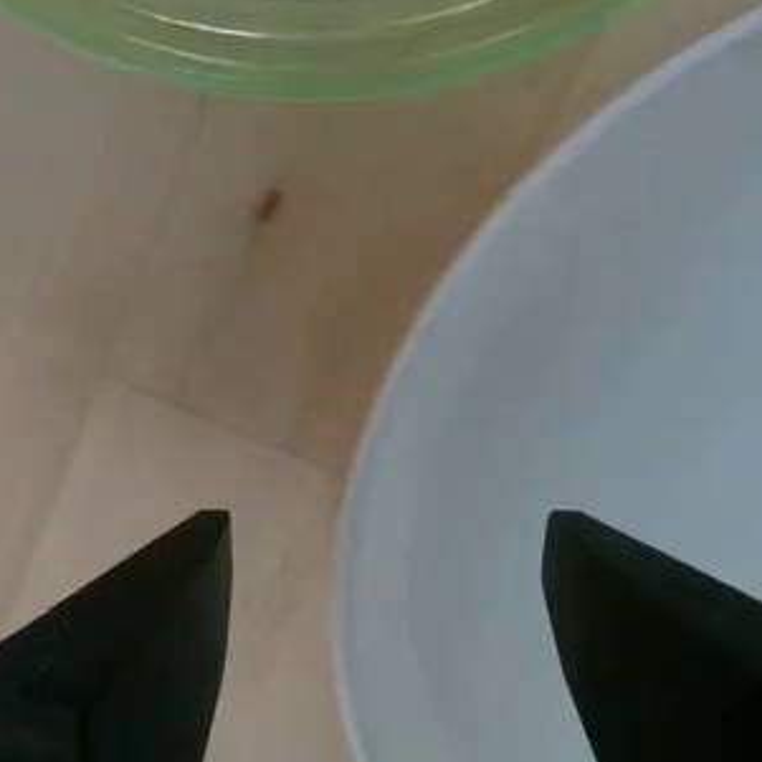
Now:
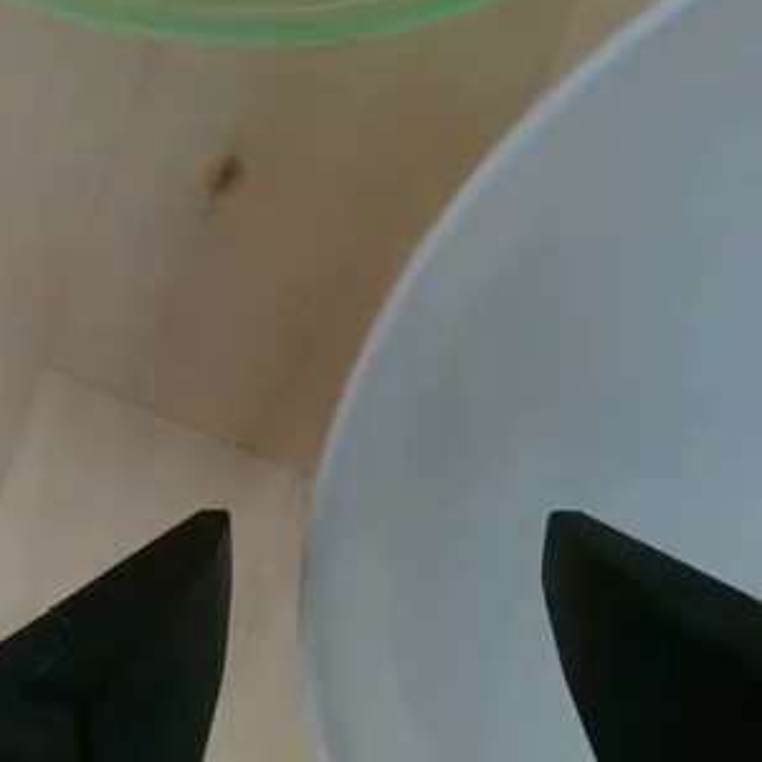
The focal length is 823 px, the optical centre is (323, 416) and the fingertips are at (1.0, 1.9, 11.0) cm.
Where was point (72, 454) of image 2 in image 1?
[124, 456]
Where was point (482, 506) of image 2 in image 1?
[494, 506]
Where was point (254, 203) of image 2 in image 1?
[294, 232]
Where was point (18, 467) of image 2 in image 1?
[74, 467]
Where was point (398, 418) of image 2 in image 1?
[421, 426]
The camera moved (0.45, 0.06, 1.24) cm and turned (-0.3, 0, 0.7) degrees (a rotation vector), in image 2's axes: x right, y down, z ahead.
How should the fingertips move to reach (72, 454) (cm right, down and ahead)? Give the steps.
Same point in image 1: (124, 456)
Lens distortion: small
With the camera's turn undone = (124, 456) rotated by (0.3, 0, -0.7) degrees = (125, 454)
Shift in x = 125 − 72 = 53 px
Pixels from centre = 125 − 323 = -198 px
Depth = (focal length × move right − pixels from centre × move ahead) / shift = (823 × 0.45 − (-198) × 1.24) / 53 = (370.35 − (-245.52)) / 53 = 615.87 / 53 = 11.6 cm
Right of the camera = (x − centre x) × depth / focal length = (72 − 323) × 11.6 / 823 = -3.5 cm
Down from the camera = (y − centre y) × depth / focal length = (454 − 416) × 11.6 / 823 = 0.5 cm
Offset = (right, down, depth) − fingertips = (-3.5, 0.5, 11.6) − (1.0, 1.9, 11.0) = (-4.5, -1.4, 0.6) cm
Between the fingers? maybe
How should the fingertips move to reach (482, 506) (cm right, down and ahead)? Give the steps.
Same point in image 1: (494, 506)
Lens distortion: small
With the camera's turn undone = (494, 506) rotated by (0.3, 0, -0.7) degrees = (495, 500)
Shift in x = 495 − 482 = 13 px
Pixels from centre = 495 − 323 = 172 px
Depth = (focal length × move right − pixels from centre × move ahead) / shift = (823 × 0.45 − 172 × 1.24) / 13 = (370.35 − 213.28) / 13 = 157.07 / 13 = 12.1 cm
Right of the camera = (x − centre x) × depth / focal length = (482 − 323) × 12.1 / 823 = 2.3 cm
Down from the camera = (y − centre y) × depth / focal length = (506 − 416) × 12.1 / 823 = 1.3 cm
Offset = (right, down, depth) − fingertips = (2.3, 1.3, 12.1) − (1.0, 1.9, 11.0) = (1.3, -0.6, 1.1) cm
Between the fingers? maybe
